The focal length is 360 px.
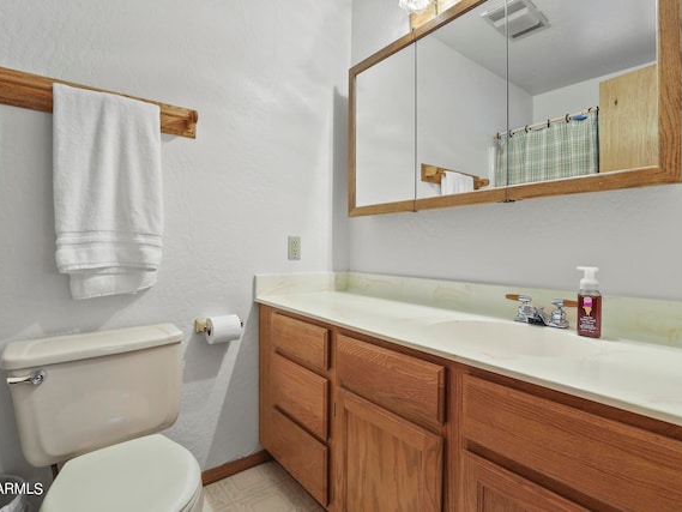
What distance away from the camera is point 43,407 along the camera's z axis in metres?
1.02

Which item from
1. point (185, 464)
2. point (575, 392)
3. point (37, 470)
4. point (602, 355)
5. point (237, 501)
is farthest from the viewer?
point (237, 501)

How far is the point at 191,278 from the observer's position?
1.45 meters

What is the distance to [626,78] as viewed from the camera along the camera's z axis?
0.95 m

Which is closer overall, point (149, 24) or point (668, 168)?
point (668, 168)

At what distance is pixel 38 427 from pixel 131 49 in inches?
50.7

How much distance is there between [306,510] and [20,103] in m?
1.70

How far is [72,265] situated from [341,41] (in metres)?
1.63

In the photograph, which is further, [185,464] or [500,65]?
[500,65]

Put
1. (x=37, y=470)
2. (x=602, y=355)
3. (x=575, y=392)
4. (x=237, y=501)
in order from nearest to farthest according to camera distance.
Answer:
1. (x=575, y=392)
2. (x=602, y=355)
3. (x=37, y=470)
4. (x=237, y=501)

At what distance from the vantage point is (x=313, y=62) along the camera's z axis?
5.83 feet

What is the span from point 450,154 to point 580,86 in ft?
1.48

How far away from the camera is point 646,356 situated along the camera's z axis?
2.64 ft

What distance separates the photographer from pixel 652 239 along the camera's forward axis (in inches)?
37.4

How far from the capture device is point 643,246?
966 mm

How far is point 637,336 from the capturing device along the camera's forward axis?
96cm

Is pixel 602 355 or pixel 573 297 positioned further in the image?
pixel 573 297

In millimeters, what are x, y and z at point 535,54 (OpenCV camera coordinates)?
(616, -640, 1135)

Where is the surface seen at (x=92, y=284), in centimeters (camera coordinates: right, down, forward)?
(-81, 9, 116)

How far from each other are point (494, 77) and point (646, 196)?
603 millimetres

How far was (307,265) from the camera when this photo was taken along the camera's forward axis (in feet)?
5.81

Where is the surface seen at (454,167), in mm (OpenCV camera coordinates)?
(434, -338, 1362)

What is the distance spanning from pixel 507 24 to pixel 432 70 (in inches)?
12.9
